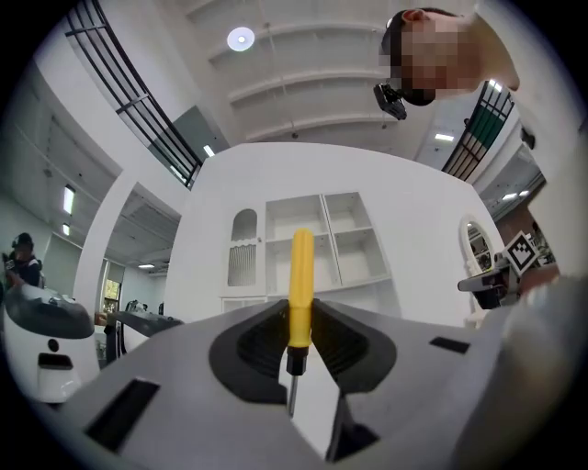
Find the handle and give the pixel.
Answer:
(300,280)

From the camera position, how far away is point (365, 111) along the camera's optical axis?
3.397 meters

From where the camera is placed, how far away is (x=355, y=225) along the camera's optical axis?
3.526ft

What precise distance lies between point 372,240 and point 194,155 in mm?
2979

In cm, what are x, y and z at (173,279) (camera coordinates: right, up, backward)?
(-132.9, -49.6, -116.4)

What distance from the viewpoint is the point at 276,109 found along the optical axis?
3343 mm

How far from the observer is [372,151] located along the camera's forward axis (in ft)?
4.754

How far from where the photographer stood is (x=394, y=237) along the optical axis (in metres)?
0.974

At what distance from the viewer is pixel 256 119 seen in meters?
3.548

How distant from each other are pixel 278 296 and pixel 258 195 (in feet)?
3.545

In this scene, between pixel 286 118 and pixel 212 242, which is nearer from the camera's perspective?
pixel 212 242

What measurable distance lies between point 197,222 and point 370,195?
74.65 inches

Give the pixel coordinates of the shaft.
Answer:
(292,394)

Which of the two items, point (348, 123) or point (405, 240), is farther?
point (348, 123)

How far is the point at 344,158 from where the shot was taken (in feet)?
4.791

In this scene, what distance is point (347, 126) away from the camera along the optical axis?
12.613 feet

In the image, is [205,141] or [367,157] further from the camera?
[205,141]

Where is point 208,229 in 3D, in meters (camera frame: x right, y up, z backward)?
(-0.953, 0.050, -1.348)

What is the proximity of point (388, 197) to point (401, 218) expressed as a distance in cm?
24.2
